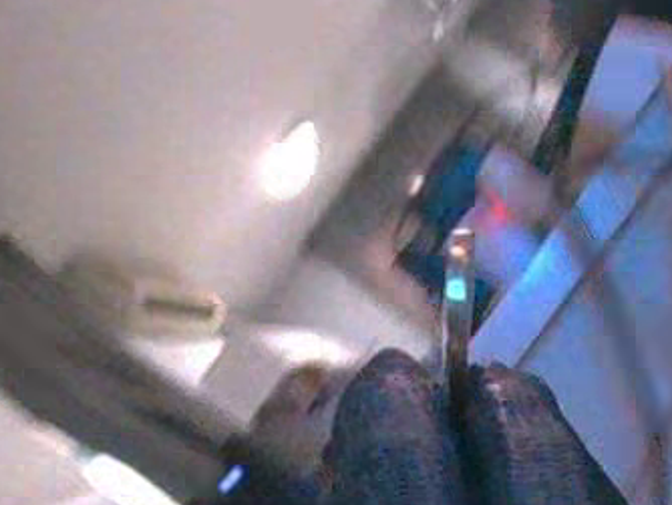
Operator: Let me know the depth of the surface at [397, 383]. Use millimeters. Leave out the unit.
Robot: 81
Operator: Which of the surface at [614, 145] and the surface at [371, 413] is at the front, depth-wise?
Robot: surface at [371, 413]
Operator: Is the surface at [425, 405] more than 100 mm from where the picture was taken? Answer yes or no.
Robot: No
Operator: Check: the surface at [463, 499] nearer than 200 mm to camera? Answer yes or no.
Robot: Yes
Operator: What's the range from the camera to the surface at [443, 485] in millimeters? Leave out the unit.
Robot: 66
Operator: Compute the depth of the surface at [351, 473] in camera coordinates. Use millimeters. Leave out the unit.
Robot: 69
